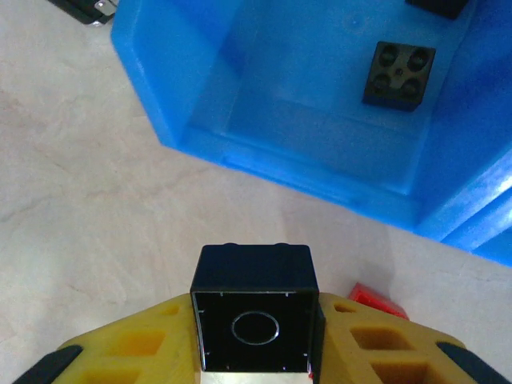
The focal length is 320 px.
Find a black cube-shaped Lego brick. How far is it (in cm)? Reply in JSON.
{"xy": [254, 304], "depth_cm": 8.3}
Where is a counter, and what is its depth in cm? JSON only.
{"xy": [72, 200], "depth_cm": 26.2}
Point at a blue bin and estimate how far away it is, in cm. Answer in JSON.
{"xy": [149, 72], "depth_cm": 13.5}
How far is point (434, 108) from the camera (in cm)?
18.8
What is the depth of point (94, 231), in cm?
25.8
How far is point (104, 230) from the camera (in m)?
0.255
